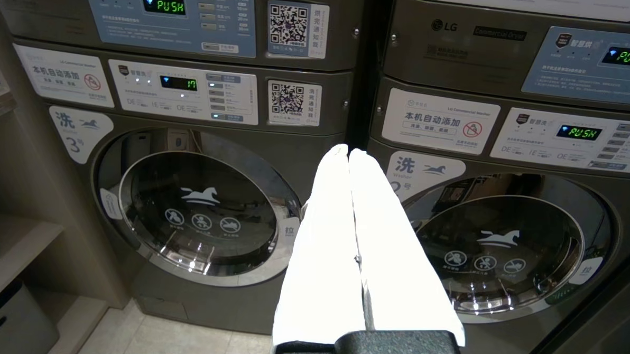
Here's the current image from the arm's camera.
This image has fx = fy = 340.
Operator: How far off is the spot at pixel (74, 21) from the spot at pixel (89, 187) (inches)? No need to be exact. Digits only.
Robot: 18
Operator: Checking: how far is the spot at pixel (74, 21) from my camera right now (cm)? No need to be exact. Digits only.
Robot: 61
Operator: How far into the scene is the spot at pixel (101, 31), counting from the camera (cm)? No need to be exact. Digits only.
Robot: 61
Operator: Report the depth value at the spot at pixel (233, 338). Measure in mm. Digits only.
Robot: 1248
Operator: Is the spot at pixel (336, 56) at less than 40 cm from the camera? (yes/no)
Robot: No
